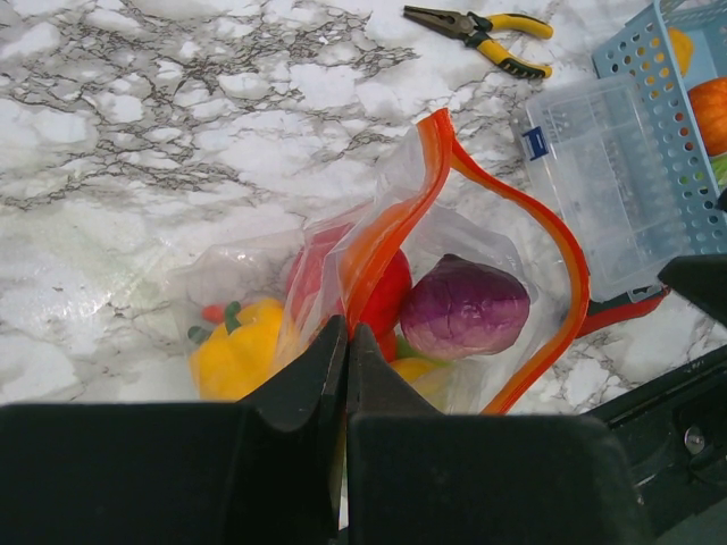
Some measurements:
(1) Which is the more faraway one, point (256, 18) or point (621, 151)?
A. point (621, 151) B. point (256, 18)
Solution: A. point (621, 151)
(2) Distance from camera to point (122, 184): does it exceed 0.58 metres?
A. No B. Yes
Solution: A. No
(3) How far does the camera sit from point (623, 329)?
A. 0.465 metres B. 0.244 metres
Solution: A. 0.465 metres
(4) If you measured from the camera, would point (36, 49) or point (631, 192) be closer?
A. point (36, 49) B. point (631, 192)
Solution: A. point (36, 49)
